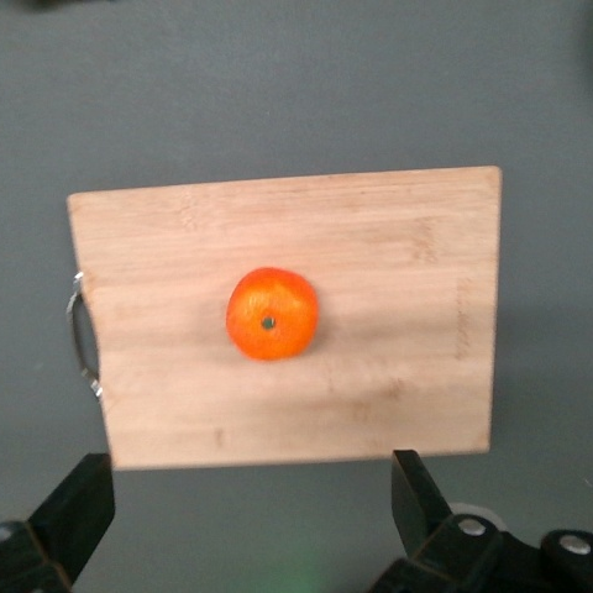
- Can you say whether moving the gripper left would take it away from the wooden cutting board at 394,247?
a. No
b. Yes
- b.
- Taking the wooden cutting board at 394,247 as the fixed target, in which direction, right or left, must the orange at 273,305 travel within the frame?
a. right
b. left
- a.
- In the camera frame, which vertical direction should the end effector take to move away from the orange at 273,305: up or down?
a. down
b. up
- a.
